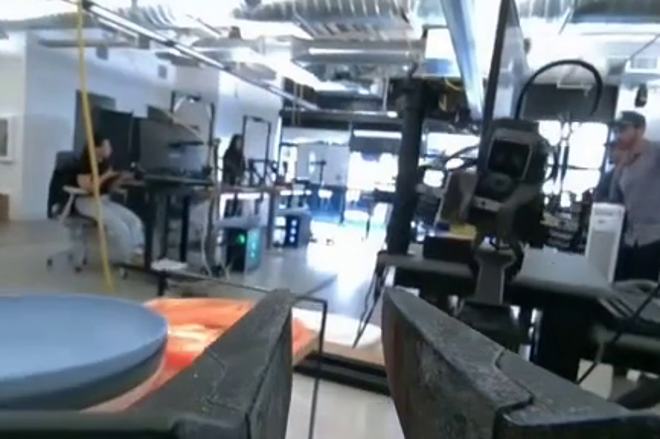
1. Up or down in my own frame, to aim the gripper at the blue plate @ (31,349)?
Down.
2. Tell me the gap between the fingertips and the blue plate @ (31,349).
11.7 in.
